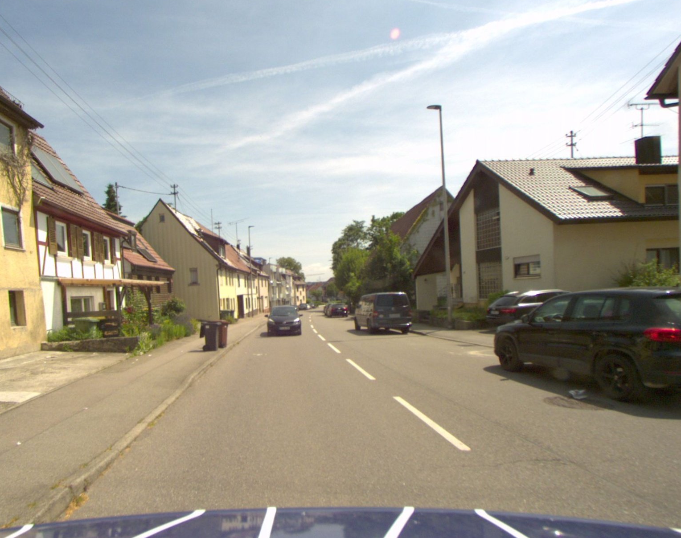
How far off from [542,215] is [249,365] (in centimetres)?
1480

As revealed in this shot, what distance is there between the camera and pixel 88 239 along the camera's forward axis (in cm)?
1506

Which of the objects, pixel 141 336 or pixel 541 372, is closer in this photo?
pixel 541 372

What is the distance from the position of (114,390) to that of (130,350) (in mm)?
4948

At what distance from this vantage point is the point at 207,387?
778 centimetres

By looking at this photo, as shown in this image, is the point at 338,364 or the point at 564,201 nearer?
the point at 338,364

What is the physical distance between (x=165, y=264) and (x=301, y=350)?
15.9 m

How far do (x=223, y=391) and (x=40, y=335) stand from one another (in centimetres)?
776

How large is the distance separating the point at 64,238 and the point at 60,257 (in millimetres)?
805

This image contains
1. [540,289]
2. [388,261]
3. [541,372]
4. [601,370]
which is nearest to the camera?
[601,370]

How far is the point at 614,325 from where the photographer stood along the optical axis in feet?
22.2

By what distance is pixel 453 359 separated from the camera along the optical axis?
38.5 ft

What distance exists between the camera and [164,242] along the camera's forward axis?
92.3 ft

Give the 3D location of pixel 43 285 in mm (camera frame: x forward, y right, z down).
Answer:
(11468, -9421, 493)

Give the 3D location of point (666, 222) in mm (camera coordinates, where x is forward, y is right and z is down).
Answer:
(19528, 13117, -1767)

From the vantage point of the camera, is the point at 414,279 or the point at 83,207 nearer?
the point at 83,207

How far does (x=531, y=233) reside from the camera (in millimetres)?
19947

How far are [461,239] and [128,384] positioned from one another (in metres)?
23.4

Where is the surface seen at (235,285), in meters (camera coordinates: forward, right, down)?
(36.54, -9.83, 1.53)

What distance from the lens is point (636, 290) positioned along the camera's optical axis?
17701mm

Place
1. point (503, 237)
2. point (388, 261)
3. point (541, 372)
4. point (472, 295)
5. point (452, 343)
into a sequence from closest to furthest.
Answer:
point (541, 372), point (452, 343), point (503, 237), point (472, 295), point (388, 261)

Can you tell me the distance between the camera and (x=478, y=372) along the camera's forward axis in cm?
957

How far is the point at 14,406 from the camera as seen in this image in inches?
218
